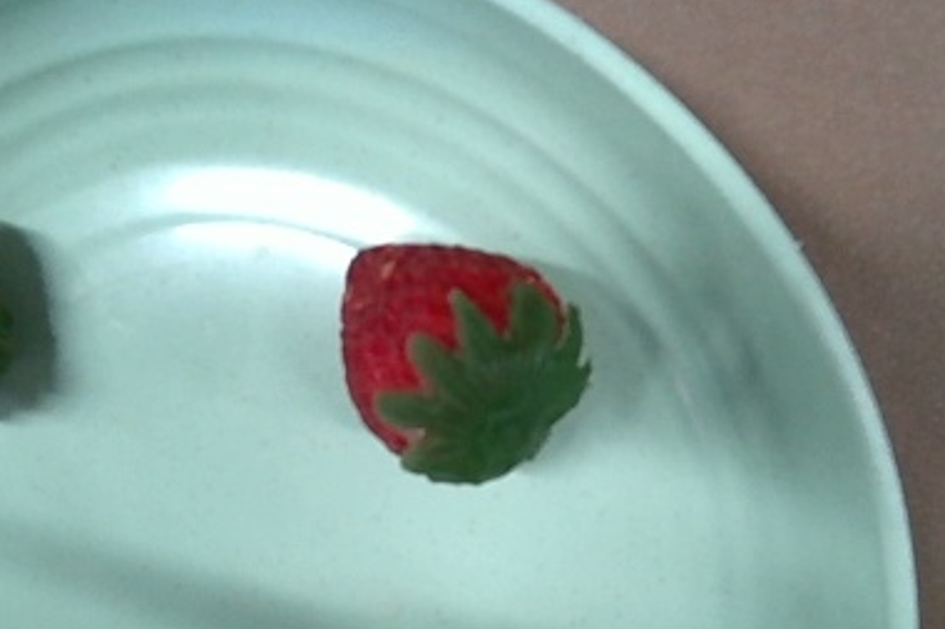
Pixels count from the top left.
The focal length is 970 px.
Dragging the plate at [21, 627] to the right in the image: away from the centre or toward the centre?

Toward the centre.

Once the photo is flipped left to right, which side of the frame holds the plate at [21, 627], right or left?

Right.

